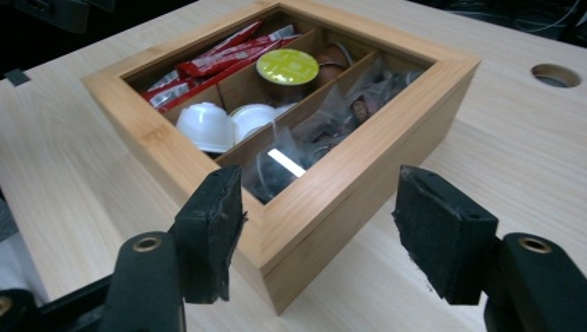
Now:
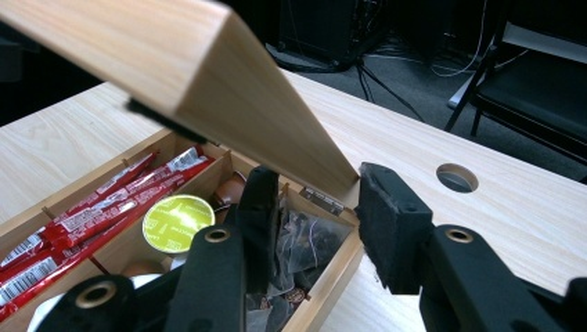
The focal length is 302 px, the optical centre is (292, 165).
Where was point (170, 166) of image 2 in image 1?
[272, 37]
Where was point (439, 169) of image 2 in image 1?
[534, 69]
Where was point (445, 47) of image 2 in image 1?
[534, 0]
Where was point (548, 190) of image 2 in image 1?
out of view
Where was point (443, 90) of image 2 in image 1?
hidden
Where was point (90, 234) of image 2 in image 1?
[216, 69]
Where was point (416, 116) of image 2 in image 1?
hidden
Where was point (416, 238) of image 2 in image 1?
on the gripper
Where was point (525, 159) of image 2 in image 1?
out of view
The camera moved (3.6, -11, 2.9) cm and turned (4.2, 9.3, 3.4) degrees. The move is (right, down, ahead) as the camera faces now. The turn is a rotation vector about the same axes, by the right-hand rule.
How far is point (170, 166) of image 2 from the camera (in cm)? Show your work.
In image 1: (272, 37)
Lens distortion: small
With the camera's turn undone = (272, 37) rotated by (-4.2, -9.3, -3.4) degrees = (216, 62)
Shift in y = 62 − 166 = -104 px
Pixels from centre = 62 − 165 = -103 px
Depth = (focal length × move down − pixels from centre × move ahead) / shift = (302 × (-11) − (-103) × 2.9) / (-104) = (-3322 − (-298.7)) / (-104) = -3023.3 / (-104) = 29.1 cm
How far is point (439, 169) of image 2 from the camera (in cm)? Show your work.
In image 1: (534, 69)
Lens distortion: small
With the camera's turn undone = (534, 69) rotated by (-4.2, -9.3, -3.4) degrees = (454, 90)
Shift in y = 90 − 169 = -79 px
Pixels from centre = 90 − 165 = -75 px
Depth = (focal length × move down − pixels from centre × move ahead) / shift = (302 × (-11) − (-75) × 2.9) / (-79) = (-3322 − (-217.5)) / (-79) = -3104.5 / (-79) = 39.3 cm
